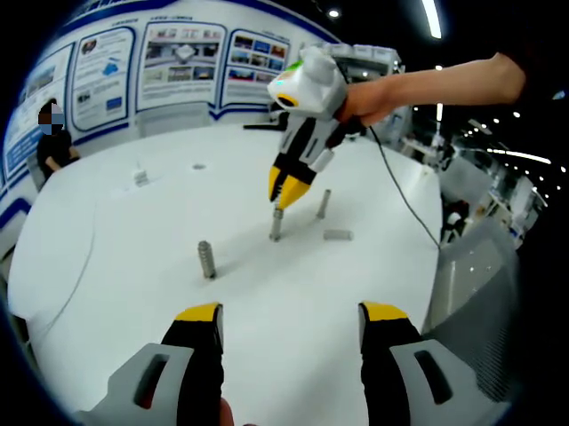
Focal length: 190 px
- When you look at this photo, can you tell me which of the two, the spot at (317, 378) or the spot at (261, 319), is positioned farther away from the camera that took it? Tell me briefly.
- My answer is the spot at (261, 319).
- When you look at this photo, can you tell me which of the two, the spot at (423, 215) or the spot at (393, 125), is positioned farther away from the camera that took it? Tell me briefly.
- My answer is the spot at (393, 125).
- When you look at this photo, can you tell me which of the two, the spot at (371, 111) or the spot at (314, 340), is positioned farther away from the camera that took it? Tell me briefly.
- My answer is the spot at (371, 111).
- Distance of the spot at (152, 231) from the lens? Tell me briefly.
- 0.253 metres.
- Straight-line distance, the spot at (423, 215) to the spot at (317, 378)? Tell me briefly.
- It's about 0.547 metres.
